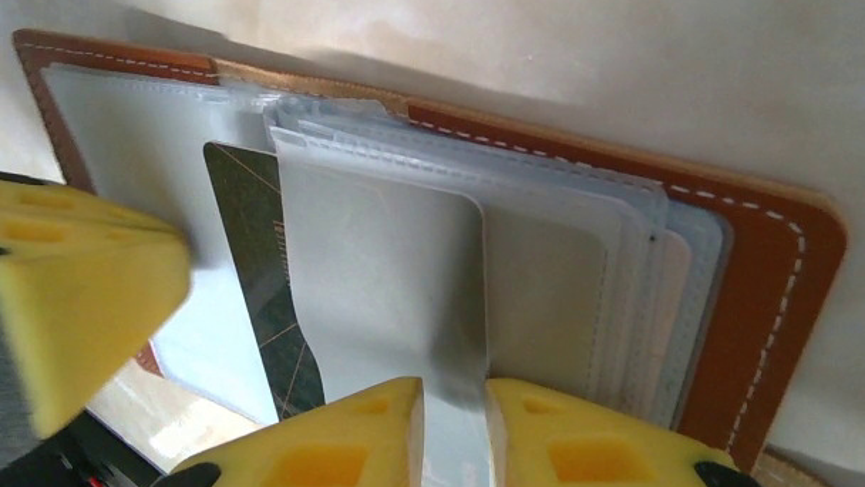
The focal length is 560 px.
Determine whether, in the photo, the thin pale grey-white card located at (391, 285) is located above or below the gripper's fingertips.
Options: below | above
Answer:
above
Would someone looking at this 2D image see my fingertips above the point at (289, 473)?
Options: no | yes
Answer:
yes
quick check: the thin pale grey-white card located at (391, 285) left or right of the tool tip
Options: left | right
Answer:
left
